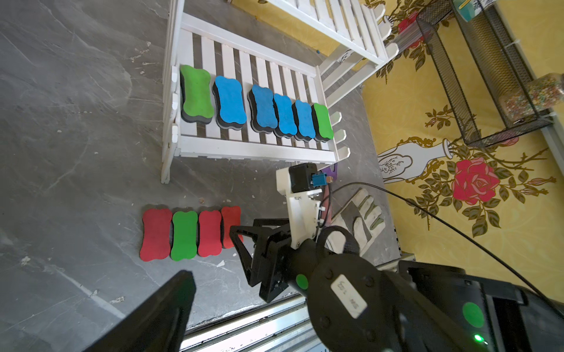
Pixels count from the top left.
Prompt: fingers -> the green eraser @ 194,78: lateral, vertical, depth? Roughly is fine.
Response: left by 12 cm; up by 7 cm; forward by 22 cm

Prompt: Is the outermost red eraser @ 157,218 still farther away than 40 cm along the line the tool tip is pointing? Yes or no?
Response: no

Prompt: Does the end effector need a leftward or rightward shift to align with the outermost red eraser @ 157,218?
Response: left

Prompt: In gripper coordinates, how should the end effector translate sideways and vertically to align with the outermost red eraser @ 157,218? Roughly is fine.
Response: left by 20 cm; down by 11 cm

